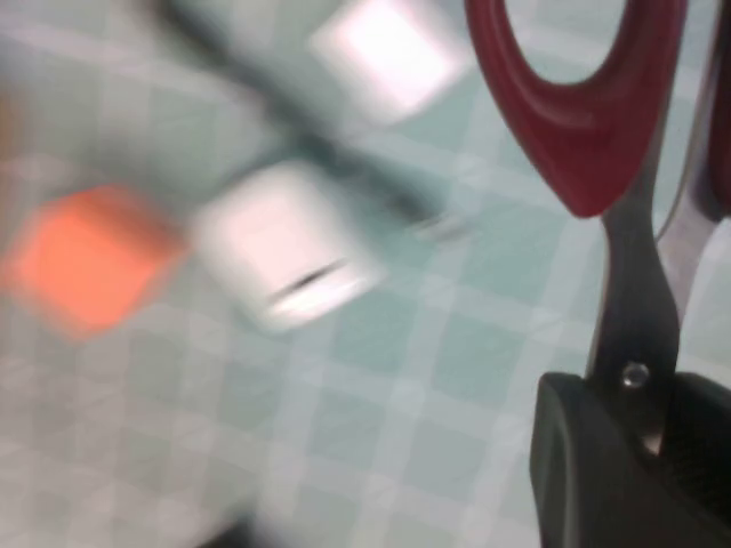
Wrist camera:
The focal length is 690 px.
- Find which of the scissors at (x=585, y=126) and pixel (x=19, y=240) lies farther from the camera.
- Pixel (x=19, y=240)
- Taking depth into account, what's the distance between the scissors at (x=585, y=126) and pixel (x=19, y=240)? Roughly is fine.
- 25 cm
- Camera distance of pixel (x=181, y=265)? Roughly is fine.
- 27 cm
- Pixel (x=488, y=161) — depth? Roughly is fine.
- 24 cm
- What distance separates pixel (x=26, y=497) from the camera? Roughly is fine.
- 34 cm
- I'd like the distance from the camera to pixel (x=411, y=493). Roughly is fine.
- 29 cm
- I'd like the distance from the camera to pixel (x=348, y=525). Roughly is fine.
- 30 cm
